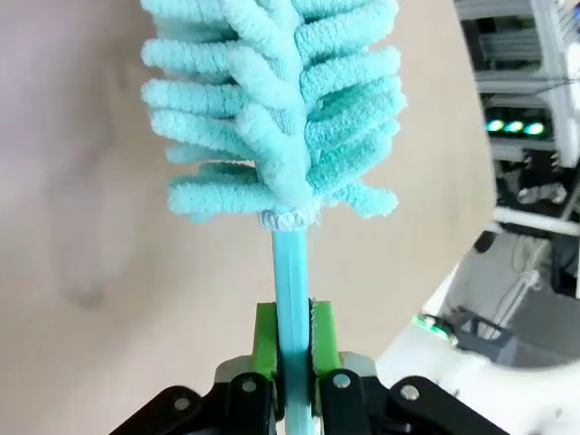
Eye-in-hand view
Determine whether the fluffy teal duster near [270, 84] is positioned at a distance of less than 7 inches from the camera. Return JSON. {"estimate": true}
What's the depth of the point at [32, 357] in this frame (inches)? Return JSON. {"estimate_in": 7.4}
What is the distance between the camera and the point at [215, 248] (inches)? Return JSON. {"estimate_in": 9.8}
Guess how far the point at [499, 274] is from the lens. [inches] Return JSON. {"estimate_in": 103.7}
What is the distance between the camera and the point at [75, 341] (inches)? Return JSON. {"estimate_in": 8.0}
What's the camera-distance offset of the point at [579, 402] beyond the point at [299, 276] (inches)? Return JSON. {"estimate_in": 9.0}
